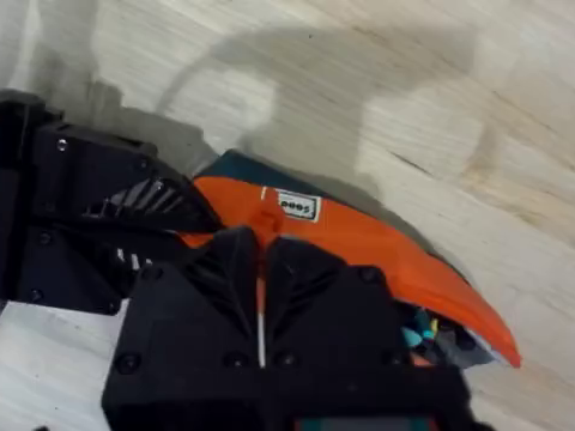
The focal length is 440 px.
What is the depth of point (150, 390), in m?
0.111
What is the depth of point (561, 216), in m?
0.310
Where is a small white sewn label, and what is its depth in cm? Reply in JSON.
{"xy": [301, 205], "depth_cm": 26.2}
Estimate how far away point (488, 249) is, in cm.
31.8
